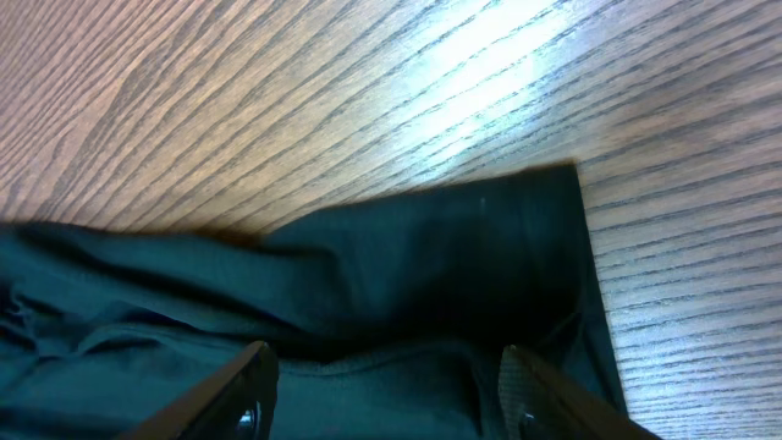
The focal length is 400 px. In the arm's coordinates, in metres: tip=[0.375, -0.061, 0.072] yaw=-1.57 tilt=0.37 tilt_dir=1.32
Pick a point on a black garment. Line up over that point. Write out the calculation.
Black garment: at (389, 291)
Going straight down, the gripper lands at: (454, 245)
Gap right in the image ≈ -0.029 m
Gap up in the image ≈ -0.028 m
Image right, in the arm's axes = (cos(yaw), sin(yaw)) = (cos(-1.57), sin(-1.57)) = (0.001, -1.000)
Image up, in the arm's axes = (-sin(yaw), cos(yaw)) = (1.000, 0.001)
Move = gap right × image right + gap up × image up = -0.029 × (0.001, -1.000) + (-0.028) × (1.000, 0.001) = (-0.028, 0.029) m
Target = tip + move = (0.375, -0.061) + (-0.028, 0.029) = (0.347, -0.032) m
Length of the move = √((-0.028)² + 0.029²) = 0.040 m
Lined up before the move (within 0.02 m)? 0.040 ≥ 0.02, so no
